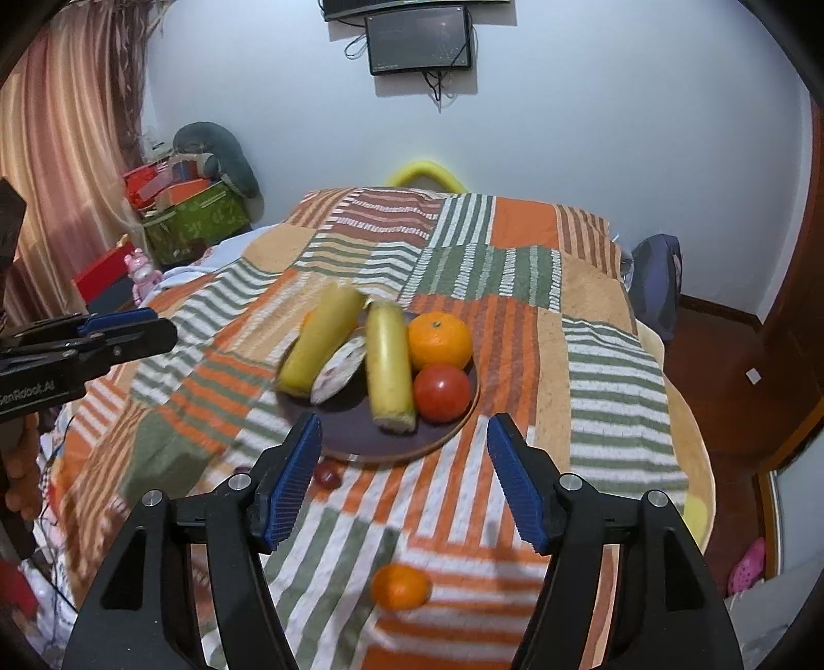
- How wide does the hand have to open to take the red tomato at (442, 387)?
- 4.7 centimetres
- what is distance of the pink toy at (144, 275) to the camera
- 75.6 centimetres
